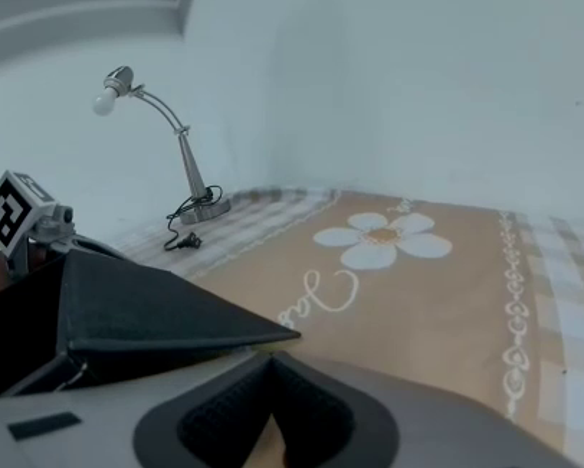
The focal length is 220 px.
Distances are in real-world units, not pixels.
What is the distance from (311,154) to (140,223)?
61.6 centimetres

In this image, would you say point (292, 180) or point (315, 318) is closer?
point (315, 318)

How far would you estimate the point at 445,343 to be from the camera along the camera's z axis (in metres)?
0.119

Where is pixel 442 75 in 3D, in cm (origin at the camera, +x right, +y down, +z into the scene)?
(25.1, -26.0, 27.8)

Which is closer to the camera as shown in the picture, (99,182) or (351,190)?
(351,190)

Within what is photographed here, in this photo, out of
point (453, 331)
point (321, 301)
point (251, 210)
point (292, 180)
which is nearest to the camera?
point (453, 331)

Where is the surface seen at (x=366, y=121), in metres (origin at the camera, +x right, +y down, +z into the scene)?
(0.149, -0.223, 0.400)

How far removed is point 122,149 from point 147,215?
248mm

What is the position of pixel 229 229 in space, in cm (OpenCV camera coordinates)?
(-12.6, -0.9, 42.4)

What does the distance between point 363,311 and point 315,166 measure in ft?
1.391

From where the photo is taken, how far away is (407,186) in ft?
1.303

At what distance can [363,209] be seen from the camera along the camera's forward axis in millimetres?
393

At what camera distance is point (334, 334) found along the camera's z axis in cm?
14.6

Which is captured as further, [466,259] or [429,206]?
[429,206]

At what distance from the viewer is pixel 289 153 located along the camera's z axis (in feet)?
1.832

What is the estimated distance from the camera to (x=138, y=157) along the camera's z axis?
2.049 ft

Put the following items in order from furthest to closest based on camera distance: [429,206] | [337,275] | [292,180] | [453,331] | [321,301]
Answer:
1. [292,180]
2. [429,206]
3. [337,275]
4. [321,301]
5. [453,331]

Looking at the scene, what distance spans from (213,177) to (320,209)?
0.574 metres

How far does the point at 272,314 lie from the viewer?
0.176 m

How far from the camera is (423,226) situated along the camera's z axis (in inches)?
11.22

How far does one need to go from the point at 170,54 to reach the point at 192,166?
55.4 cm

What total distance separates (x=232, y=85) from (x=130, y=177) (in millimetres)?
457

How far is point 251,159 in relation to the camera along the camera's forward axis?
2.185ft
